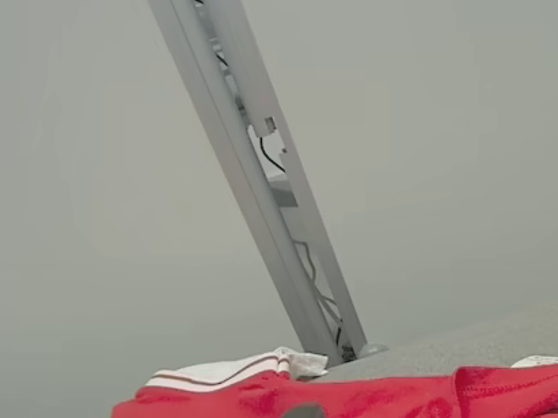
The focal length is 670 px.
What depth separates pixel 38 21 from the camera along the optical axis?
2.294 feet

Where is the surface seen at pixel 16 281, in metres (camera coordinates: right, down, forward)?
(-0.256, 0.077, 0.750)

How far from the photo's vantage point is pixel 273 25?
0.69 m

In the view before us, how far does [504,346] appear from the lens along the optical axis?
0.39 m

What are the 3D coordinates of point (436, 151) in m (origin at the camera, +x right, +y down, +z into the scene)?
(0.157, -0.061, 0.689)

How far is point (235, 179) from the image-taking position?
0.71 metres

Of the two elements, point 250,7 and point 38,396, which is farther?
point 38,396

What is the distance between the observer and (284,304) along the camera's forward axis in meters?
0.74

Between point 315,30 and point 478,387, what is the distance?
0.46m

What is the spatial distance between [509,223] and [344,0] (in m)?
0.27

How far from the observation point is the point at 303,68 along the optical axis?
0.69 meters

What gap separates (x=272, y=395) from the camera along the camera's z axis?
1.254ft

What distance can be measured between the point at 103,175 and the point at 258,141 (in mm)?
150

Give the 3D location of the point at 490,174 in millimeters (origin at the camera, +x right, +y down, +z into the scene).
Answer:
(215, -41, 688)

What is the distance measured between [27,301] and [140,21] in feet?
0.98

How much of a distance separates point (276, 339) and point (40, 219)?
0.25m

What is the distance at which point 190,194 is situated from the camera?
0.72 m

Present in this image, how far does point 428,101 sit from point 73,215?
36.3cm

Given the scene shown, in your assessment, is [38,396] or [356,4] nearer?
[356,4]

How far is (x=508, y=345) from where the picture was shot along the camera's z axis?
0.38 meters
